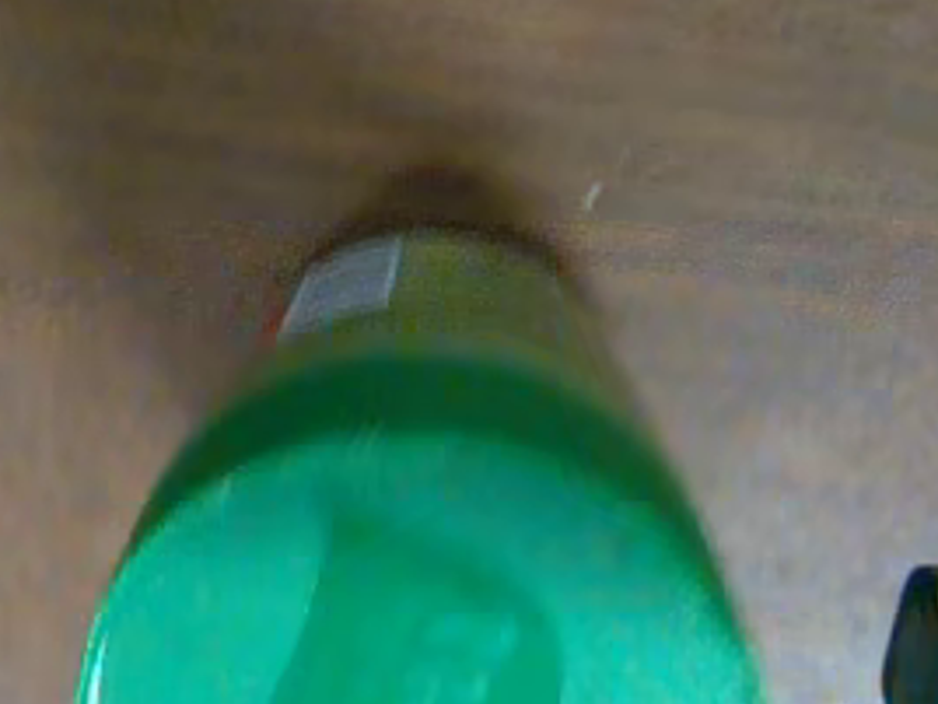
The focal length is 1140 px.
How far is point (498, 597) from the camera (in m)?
0.101
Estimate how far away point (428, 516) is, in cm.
10.0
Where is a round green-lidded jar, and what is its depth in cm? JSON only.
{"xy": [421, 674], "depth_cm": 10.3}
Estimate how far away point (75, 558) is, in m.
0.200
